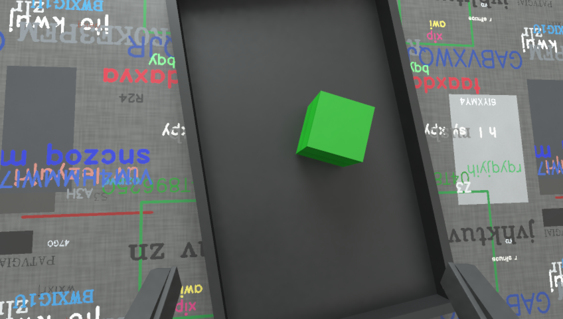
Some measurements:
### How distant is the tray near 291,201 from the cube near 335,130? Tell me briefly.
They're about 4.9 cm apart.

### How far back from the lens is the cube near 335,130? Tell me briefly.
Somewhere near 15.7 cm.

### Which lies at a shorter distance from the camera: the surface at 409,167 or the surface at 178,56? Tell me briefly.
The surface at 178,56, I think.

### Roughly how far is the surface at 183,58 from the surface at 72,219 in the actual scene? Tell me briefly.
Approximately 10.4 cm.

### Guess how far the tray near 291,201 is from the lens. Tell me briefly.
The camera is 18.0 cm from the tray near 291,201.

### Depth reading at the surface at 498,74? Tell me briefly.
Approximately 21.2 cm.

